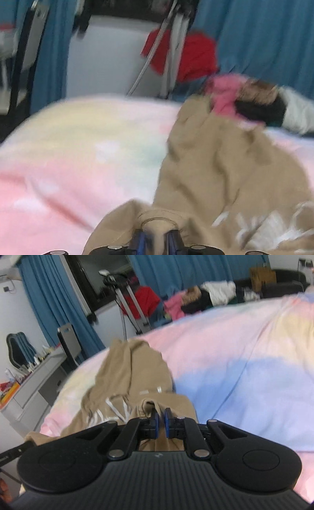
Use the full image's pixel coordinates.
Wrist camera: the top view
I need to know if the pastel bedspread near (43, 181) is closer than 430mm to the camera. Return a boolean.
Answer:
true
I need to know if the point at (56, 1) is closer than 2600mm to the camera. Return a boolean.
Answer:
true
I need to know if the red garment near (187, 51) is closer than 590mm to the camera. Return a boolean.
Answer:
false
I need to know if the point at (46, 2) is closer than 800mm to the camera. Return a boolean.
Answer:
false
